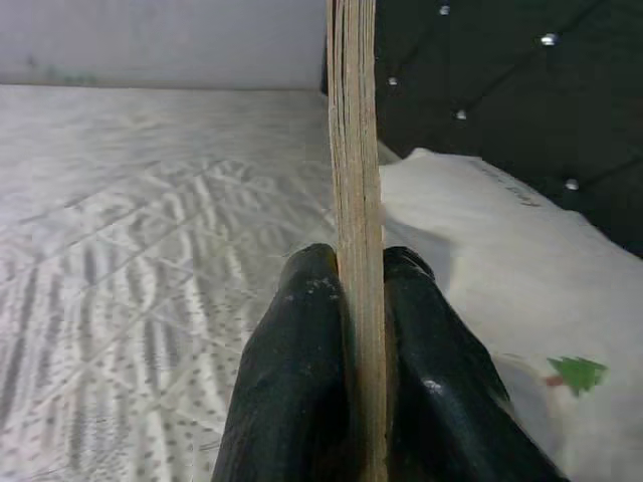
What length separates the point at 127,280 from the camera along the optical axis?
22.89 inches

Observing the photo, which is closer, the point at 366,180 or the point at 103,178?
the point at 366,180

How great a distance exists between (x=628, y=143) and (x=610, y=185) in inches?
2.53

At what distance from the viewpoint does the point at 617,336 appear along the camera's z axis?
422 mm

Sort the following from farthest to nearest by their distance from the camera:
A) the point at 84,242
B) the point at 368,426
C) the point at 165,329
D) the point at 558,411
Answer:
1. the point at 84,242
2. the point at 165,329
3. the point at 558,411
4. the point at 368,426

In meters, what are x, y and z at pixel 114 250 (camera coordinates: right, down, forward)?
(-0.326, 0.017, 0.627)

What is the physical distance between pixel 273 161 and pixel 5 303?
575 mm

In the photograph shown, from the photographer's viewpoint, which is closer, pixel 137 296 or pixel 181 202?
pixel 137 296

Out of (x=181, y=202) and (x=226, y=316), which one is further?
(x=181, y=202)

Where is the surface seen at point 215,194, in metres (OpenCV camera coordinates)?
(-0.215, -0.089, 0.799)

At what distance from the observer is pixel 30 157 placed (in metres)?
0.82

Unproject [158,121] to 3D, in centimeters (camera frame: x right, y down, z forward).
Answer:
(-42.1, -30.0, 102.5)

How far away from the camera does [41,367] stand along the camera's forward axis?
459 mm

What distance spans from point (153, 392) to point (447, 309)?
0.47 metres

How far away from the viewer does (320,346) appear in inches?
2.40

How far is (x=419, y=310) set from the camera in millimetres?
66

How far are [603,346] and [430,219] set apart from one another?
255mm

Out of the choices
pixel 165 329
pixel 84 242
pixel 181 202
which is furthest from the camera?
pixel 181 202

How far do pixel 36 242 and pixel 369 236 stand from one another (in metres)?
0.70

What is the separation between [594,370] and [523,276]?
0.12m

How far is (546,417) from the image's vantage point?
39.7cm

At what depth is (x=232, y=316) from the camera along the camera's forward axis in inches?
22.00

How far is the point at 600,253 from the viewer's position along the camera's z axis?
0.51 metres
